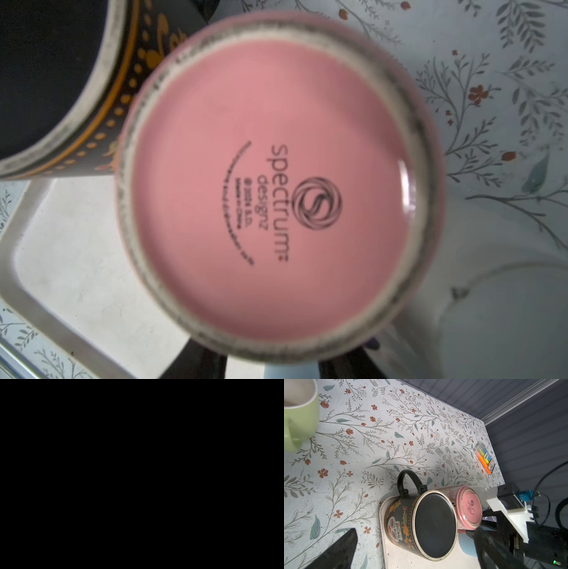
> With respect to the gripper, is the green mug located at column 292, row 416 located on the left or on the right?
Left.
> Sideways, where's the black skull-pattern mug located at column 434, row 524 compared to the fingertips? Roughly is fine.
3 centimetres to the right.
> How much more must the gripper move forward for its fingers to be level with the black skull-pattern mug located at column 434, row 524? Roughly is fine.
7 centimetres.
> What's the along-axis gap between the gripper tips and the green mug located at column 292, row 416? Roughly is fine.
11 centimetres.
